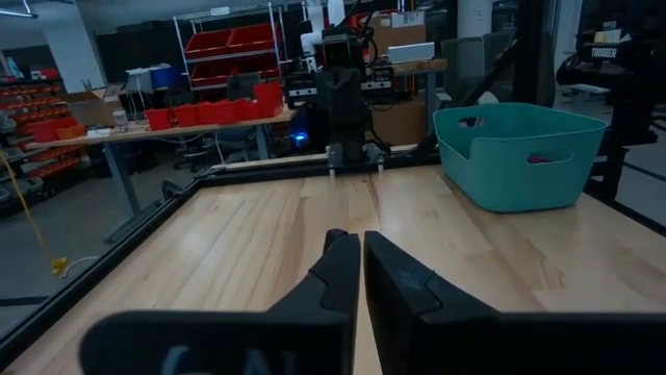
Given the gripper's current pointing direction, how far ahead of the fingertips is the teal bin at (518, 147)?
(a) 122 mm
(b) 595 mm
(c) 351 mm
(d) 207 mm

c

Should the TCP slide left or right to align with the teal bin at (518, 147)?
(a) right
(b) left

a

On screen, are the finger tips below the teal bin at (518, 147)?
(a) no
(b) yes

b

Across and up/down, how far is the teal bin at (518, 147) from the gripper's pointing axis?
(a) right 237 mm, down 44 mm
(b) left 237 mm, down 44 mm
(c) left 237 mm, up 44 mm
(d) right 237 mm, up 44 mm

a

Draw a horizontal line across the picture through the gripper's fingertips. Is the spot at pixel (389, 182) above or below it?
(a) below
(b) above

b

